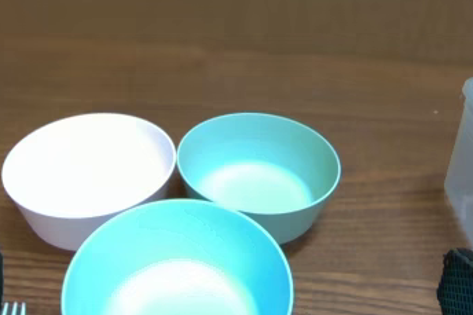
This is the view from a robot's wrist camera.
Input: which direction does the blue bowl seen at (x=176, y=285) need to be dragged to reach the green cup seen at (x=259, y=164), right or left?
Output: right
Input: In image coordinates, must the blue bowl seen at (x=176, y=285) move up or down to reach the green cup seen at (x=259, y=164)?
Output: up
